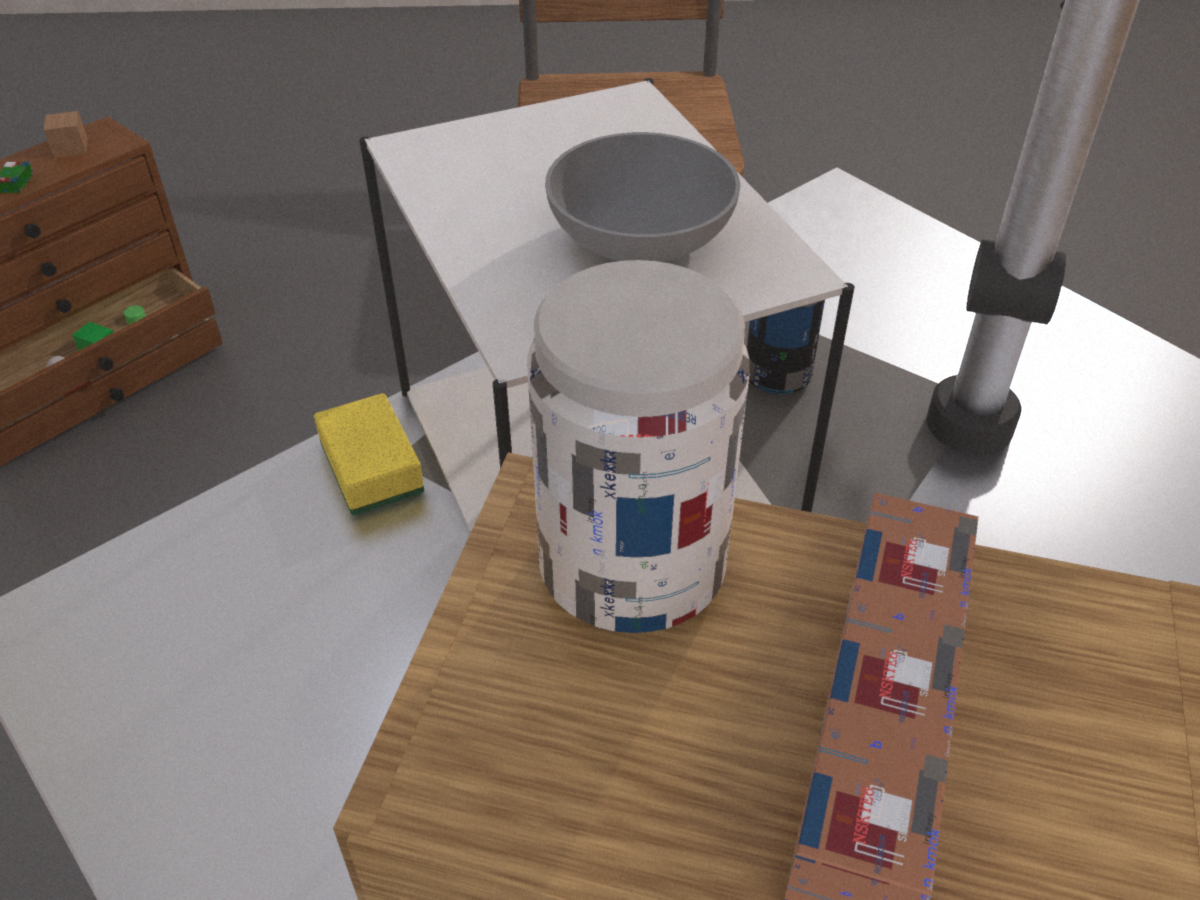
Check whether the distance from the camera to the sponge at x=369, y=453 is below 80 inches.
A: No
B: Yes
B: Yes
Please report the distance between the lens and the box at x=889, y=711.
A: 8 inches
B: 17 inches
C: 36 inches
B: 17 inches
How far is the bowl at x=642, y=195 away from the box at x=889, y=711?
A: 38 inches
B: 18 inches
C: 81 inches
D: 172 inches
B: 18 inches
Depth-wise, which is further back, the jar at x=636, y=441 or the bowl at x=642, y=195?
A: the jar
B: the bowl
B: the bowl
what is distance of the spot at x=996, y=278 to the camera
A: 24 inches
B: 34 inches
B: 34 inches
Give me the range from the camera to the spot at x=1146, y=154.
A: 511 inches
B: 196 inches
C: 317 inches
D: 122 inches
D: 122 inches
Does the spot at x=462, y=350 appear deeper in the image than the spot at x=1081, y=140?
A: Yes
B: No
A: Yes
